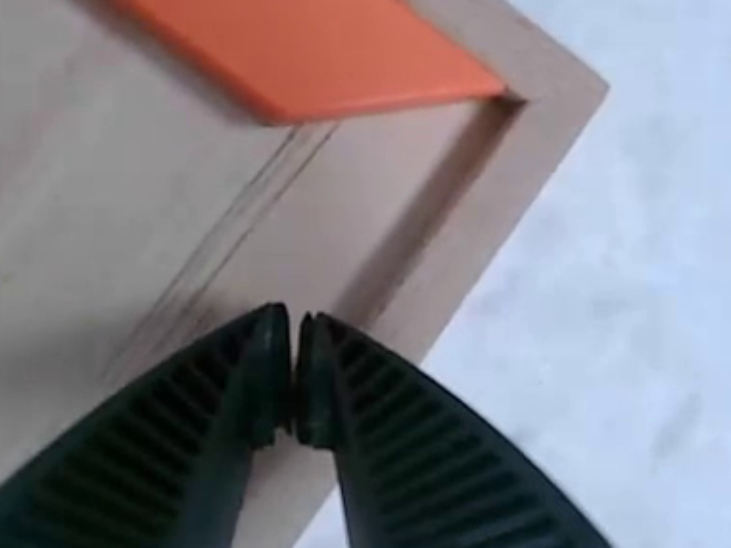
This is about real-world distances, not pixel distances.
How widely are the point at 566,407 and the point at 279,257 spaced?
51 mm

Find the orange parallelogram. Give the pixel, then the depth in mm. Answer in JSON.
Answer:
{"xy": [252, 4], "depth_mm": 120}

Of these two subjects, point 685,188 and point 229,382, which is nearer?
point 229,382

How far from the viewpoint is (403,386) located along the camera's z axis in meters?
0.108

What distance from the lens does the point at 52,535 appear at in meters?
0.084

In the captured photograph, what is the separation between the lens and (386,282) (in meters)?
0.130

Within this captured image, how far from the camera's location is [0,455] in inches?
4.81

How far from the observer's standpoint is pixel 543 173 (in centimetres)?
12.9

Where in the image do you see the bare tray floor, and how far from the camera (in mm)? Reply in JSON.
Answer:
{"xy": [20, 184], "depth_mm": 121}

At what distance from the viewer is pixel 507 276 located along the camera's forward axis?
13.6 centimetres

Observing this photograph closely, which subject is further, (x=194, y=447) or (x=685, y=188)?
(x=685, y=188)

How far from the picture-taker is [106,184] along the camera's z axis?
123 millimetres

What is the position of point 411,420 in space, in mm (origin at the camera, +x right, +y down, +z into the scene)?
(5, 17, 102)

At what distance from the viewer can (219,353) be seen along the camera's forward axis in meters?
0.114

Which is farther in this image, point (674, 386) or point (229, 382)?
point (674, 386)

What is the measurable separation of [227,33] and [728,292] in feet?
0.293

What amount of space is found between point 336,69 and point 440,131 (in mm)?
20

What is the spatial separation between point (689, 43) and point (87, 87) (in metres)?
0.095

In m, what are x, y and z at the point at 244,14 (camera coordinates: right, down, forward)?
(-0.017, -0.037, 0.119)
